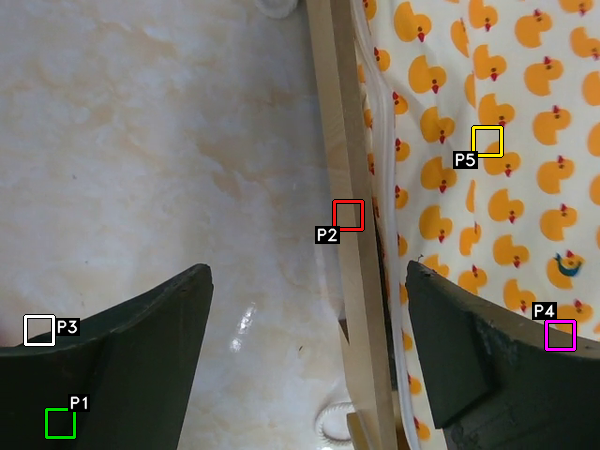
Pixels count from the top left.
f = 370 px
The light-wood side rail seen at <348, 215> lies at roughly 0.185 m from the camera.
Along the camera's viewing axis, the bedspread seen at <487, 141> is 0.164 m out.
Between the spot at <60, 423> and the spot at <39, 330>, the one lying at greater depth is the spot at <39, 330>.
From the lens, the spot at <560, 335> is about 0.077 m away.
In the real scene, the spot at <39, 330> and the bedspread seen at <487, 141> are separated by 0.326 m, point to point.
